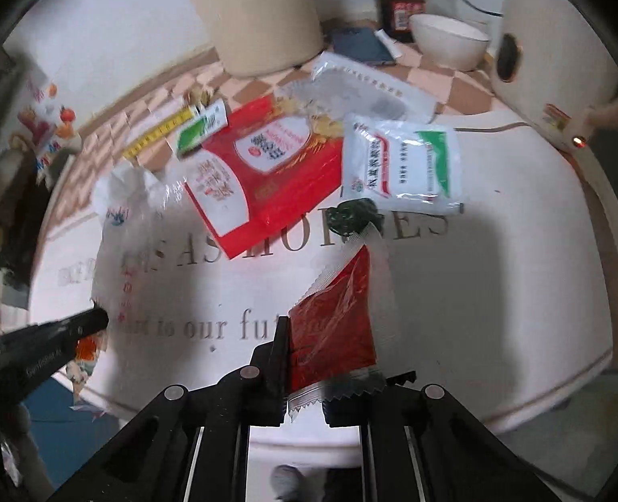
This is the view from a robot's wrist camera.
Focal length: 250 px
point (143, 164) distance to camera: 25.0 cm
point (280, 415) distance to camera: 6.3 cm
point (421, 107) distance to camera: 18.6 cm
